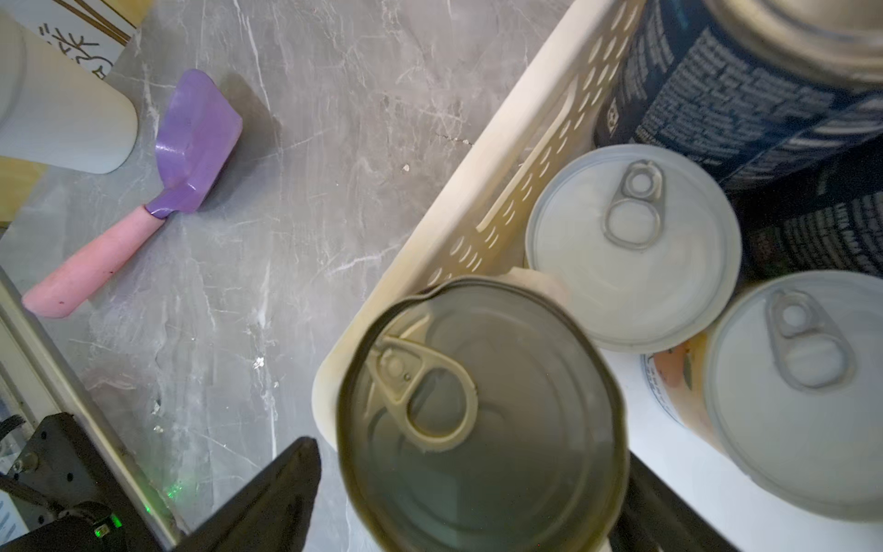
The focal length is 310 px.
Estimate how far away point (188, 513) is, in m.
0.223
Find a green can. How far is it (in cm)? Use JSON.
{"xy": [483, 443], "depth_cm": 7.7}
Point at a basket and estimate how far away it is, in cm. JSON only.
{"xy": [467, 238], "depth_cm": 13.3}
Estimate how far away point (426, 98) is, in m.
0.210
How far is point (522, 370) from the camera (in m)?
0.078
